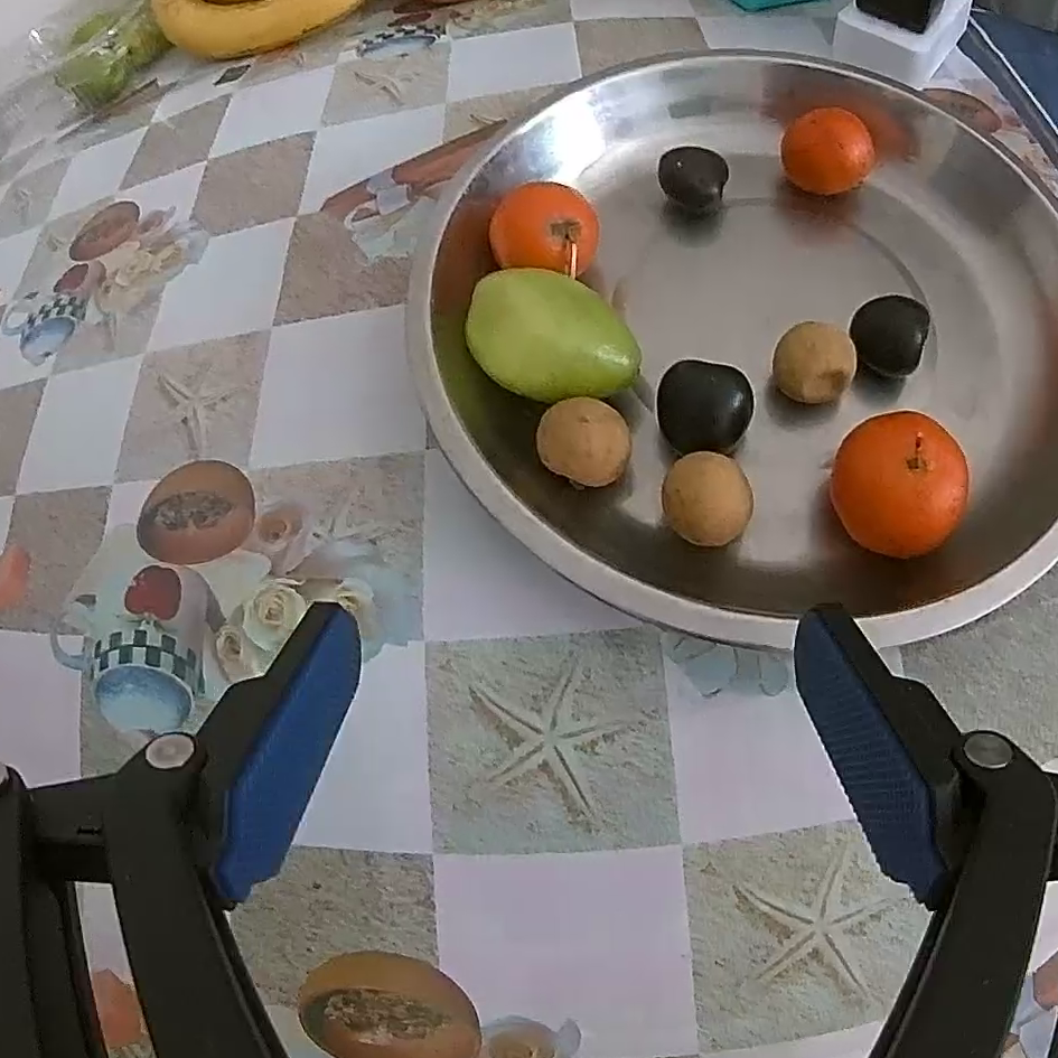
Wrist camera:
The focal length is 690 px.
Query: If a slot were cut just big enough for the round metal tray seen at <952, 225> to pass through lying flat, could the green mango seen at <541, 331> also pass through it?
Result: yes
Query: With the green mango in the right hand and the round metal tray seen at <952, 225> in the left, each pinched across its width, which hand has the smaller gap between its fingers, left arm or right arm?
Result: right arm
